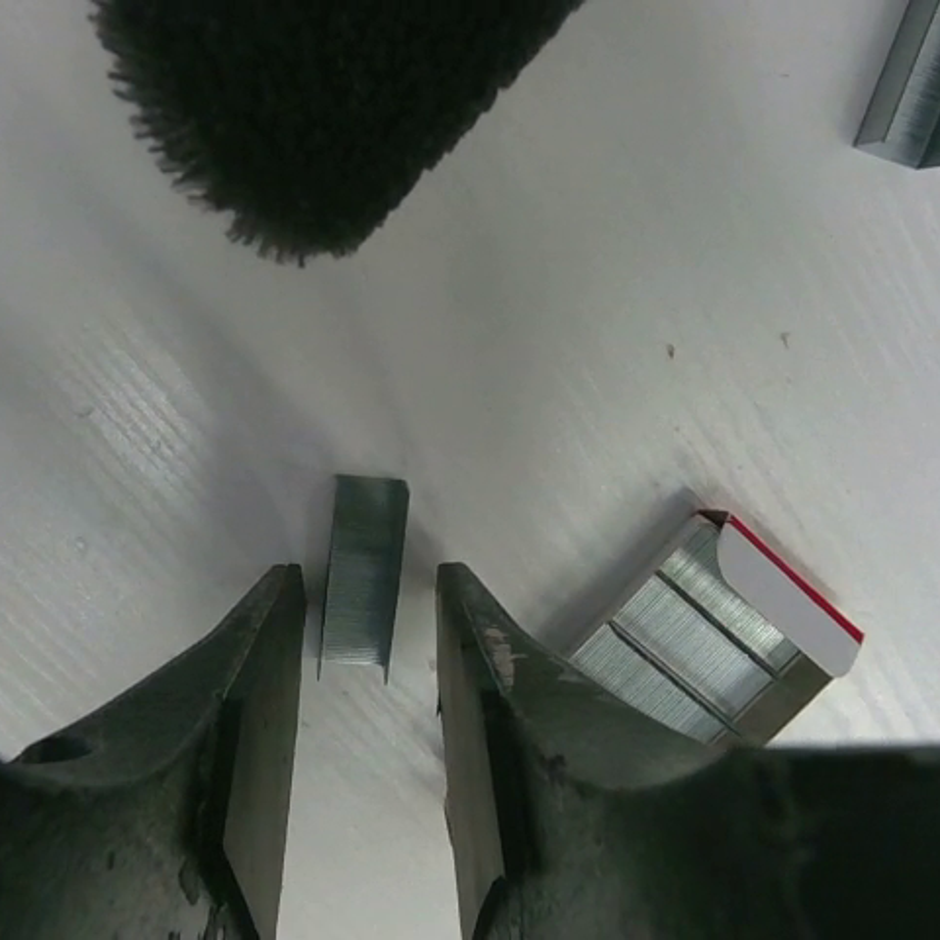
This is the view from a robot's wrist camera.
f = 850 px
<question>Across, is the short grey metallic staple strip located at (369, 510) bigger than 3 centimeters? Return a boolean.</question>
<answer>False</answer>
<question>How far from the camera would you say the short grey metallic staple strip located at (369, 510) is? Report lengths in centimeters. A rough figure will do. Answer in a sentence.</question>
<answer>In this image, the depth of the short grey metallic staple strip located at (369, 510) is roughly 15 centimeters.</answer>
